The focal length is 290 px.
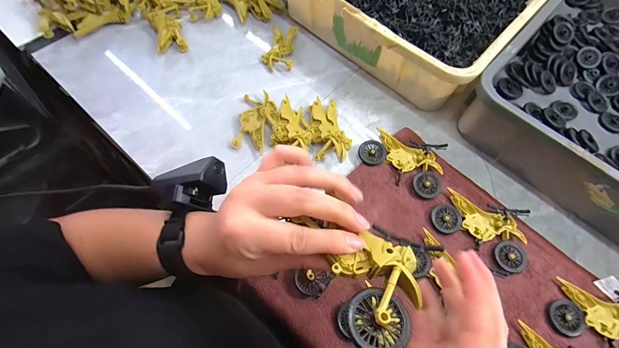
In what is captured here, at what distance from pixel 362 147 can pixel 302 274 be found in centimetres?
19.3

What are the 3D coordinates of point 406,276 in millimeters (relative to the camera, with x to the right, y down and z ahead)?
(62, 65, 187)

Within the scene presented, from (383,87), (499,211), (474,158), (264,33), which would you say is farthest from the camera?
(264,33)

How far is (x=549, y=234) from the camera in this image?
0.387 m

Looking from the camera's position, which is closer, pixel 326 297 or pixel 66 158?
pixel 326 297

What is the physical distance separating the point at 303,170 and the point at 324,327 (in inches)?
8.11

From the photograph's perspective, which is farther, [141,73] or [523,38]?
[141,73]

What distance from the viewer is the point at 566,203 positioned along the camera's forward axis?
15.47 inches

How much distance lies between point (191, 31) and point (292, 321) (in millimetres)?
493

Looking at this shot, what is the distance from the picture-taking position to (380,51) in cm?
44.3

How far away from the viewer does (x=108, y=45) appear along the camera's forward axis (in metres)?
0.489

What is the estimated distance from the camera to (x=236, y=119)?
43.7 centimetres

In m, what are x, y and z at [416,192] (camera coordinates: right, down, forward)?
(0.143, 0.025, 0.395)

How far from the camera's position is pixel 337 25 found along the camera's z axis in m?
0.463

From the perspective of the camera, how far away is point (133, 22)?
0.512m

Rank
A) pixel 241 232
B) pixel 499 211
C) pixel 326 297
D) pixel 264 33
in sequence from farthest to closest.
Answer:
pixel 264 33 > pixel 499 211 > pixel 326 297 > pixel 241 232

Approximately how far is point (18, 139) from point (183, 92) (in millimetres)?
293

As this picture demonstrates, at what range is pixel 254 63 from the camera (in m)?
0.489

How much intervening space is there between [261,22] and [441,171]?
0.402 m

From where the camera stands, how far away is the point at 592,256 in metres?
0.376

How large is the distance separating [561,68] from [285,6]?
19.15 inches

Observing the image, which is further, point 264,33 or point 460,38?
point 264,33

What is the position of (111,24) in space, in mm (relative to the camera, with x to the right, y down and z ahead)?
(-337, -255, 500)
